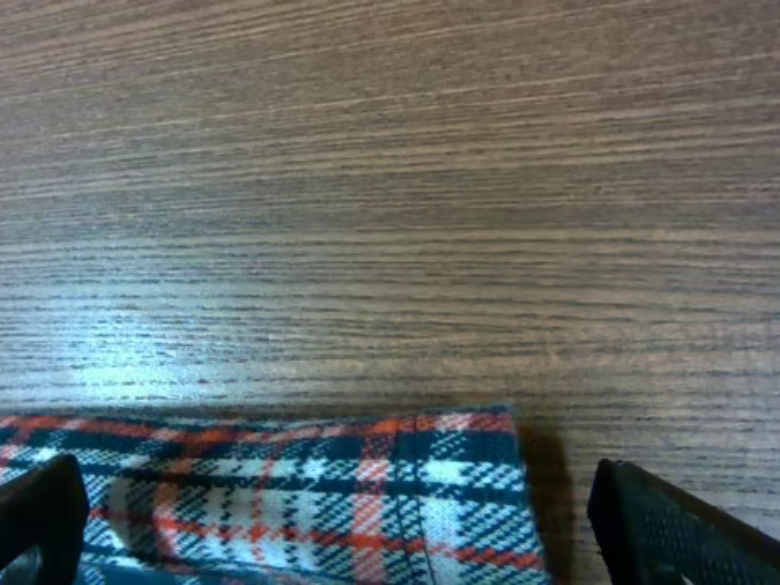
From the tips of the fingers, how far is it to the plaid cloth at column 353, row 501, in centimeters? That's about 0.6 cm.
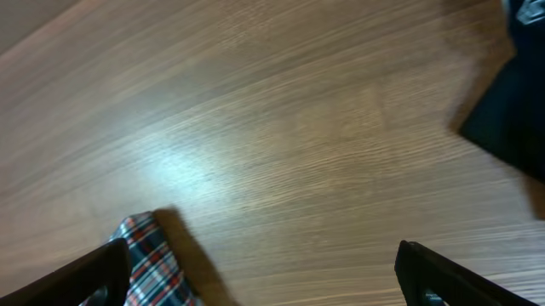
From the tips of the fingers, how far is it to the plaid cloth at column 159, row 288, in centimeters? That's about 31.3 cm.
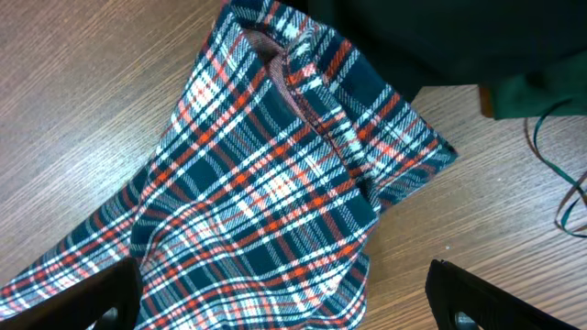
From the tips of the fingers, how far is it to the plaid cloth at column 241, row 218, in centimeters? That's about 11.3 cm.
